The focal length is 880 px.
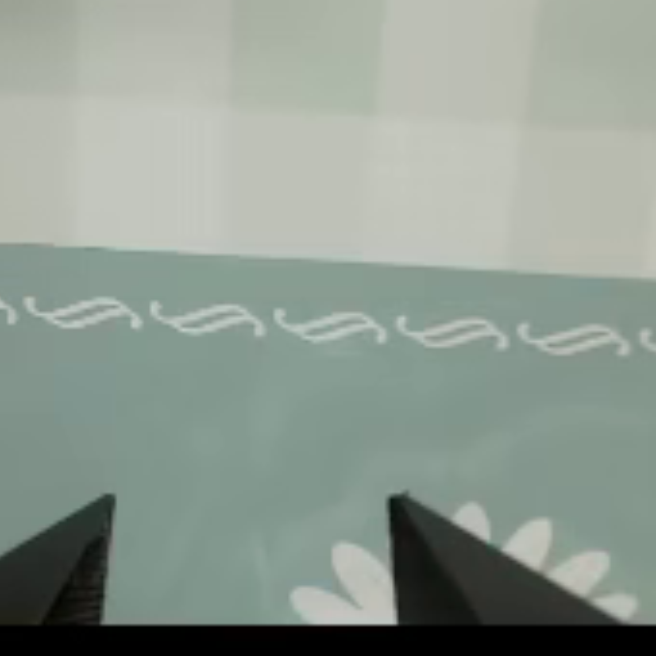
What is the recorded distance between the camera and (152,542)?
0.889 feet

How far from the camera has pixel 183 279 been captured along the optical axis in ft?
0.81

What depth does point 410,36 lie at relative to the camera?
0.773 feet

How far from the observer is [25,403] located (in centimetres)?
25.2

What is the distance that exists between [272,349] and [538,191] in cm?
8.6

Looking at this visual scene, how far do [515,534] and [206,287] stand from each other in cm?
12.4

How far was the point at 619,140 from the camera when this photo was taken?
249 millimetres

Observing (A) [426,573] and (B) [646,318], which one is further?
(B) [646,318]

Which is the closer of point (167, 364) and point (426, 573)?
point (426, 573)

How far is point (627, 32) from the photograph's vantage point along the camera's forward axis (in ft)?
0.80

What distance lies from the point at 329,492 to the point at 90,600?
0.11m

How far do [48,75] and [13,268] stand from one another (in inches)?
2.09

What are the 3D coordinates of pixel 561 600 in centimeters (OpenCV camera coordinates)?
(3.7, 4.3, 14.4)

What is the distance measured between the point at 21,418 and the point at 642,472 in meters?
0.19

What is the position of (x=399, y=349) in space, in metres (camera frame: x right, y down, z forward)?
(0.021, 0.006, 0.261)

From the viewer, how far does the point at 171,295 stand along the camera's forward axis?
24.7cm

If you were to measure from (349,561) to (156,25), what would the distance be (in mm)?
168

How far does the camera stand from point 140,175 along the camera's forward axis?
237 mm

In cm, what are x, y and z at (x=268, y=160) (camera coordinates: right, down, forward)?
(-1.6, -4.5, 24.0)

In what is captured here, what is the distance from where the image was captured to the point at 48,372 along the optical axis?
0.25 m
